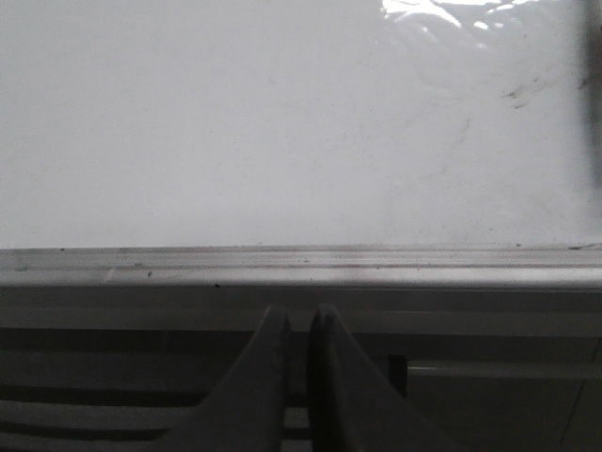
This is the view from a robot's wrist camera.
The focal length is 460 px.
pixel (270, 363) to pixel (585, 69) dist (cm):
20.2
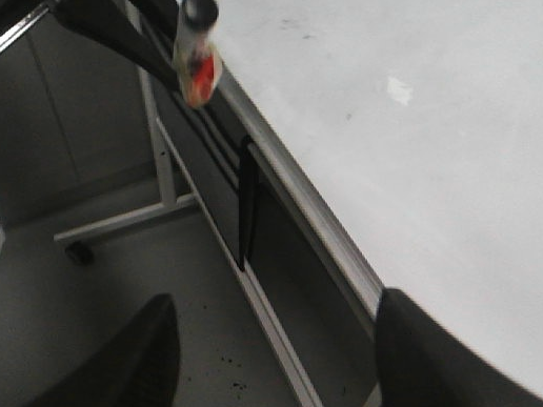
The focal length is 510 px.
pixel (17, 90) to pixel (230, 393) dist (cm):
76.1
